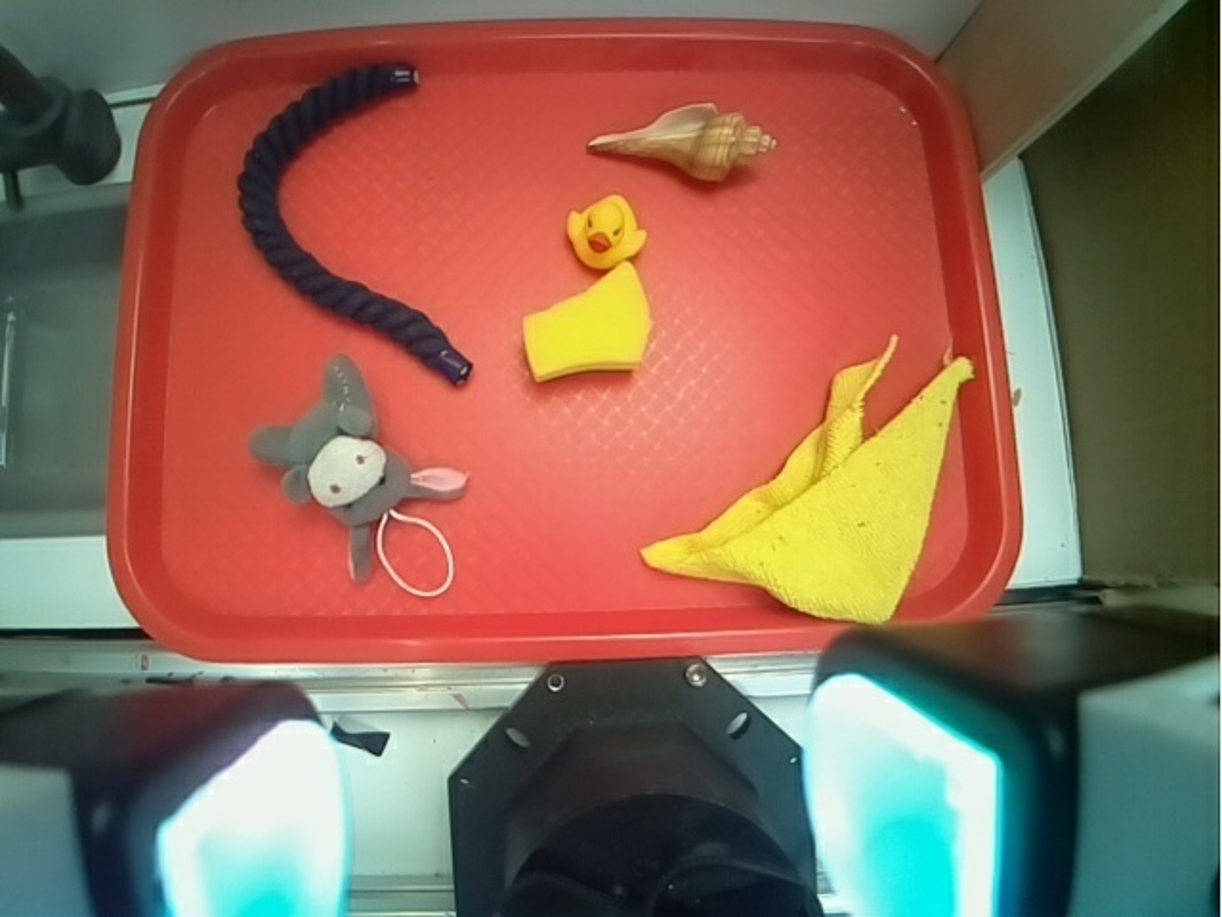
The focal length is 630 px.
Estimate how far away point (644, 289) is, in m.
0.291
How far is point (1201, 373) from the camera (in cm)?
22.6
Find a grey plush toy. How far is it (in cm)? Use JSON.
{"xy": [340, 463], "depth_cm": 24.8}
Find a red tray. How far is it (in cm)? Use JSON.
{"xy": [573, 554], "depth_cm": 28.1}
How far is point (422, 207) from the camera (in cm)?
29.3
